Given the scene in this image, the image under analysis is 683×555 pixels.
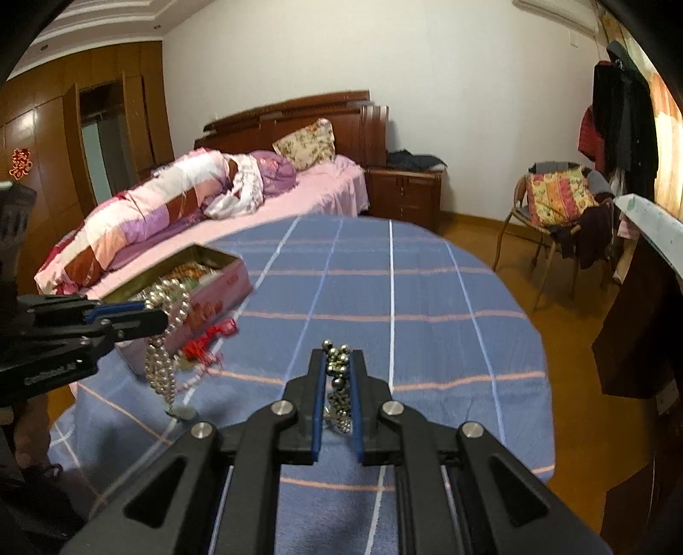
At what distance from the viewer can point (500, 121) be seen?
135.2 centimetres

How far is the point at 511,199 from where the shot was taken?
5.492ft

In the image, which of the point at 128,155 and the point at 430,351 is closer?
the point at 430,351

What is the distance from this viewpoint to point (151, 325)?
0.469 feet

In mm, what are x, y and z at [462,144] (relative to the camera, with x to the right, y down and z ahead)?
(996, -1137, 1604)

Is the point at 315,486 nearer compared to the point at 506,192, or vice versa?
the point at 315,486

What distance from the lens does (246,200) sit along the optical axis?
3.570ft

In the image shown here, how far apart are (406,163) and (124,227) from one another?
1743mm

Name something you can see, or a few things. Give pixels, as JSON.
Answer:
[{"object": "silver bead necklace", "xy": [337, 376]}]

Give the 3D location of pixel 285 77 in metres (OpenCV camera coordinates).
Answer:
(-0.417, -1.899, 1.717)

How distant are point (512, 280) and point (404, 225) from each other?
1217 mm

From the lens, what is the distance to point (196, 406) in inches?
7.94

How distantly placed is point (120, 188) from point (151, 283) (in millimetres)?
3452

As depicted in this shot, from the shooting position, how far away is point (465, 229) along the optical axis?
72.16 inches

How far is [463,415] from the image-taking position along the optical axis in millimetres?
167

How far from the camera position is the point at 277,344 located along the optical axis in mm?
263

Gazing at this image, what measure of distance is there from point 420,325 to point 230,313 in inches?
8.87

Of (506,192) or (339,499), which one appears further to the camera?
(506,192)
